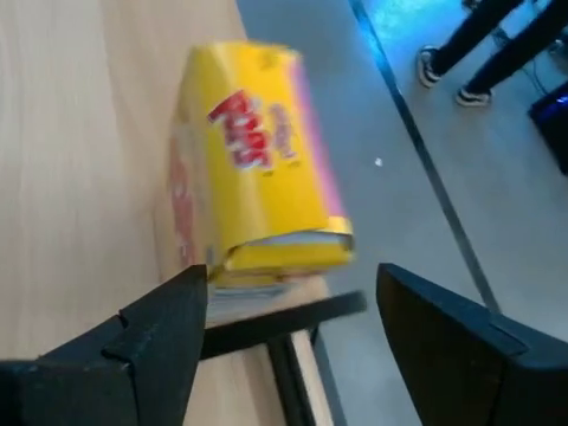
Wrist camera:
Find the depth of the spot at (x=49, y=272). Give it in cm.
I'd estimate 18.6 cm.
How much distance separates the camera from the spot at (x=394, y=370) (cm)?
About 137.5 cm from the camera.
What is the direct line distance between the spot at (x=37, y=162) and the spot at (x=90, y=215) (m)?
My estimate is 0.043 m.
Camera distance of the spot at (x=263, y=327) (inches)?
8.4 in, roughly.
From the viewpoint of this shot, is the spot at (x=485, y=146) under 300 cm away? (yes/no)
Yes.
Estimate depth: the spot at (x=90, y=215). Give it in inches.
Somewhere near 8.0 in.
